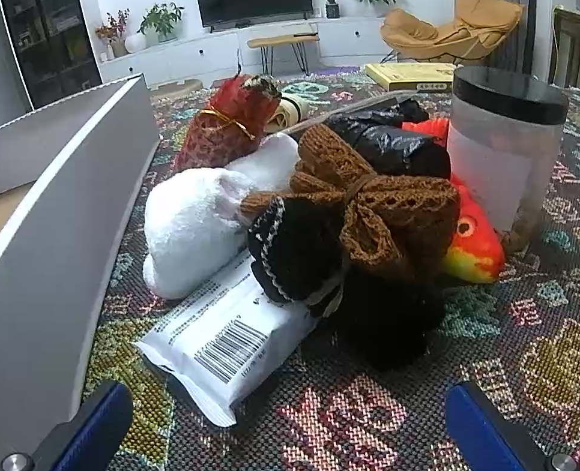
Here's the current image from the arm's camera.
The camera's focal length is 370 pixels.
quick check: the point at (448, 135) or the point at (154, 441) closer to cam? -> the point at (154, 441)
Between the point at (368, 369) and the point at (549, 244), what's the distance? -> roughly 19.5cm
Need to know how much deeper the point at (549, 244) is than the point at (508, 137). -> roughly 5.1cm
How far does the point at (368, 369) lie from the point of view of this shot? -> roughly 18.9cm
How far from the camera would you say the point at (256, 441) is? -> roughly 16.2cm
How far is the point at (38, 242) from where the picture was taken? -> roughly 17.9cm
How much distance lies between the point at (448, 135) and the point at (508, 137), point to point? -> roughly 5.3cm
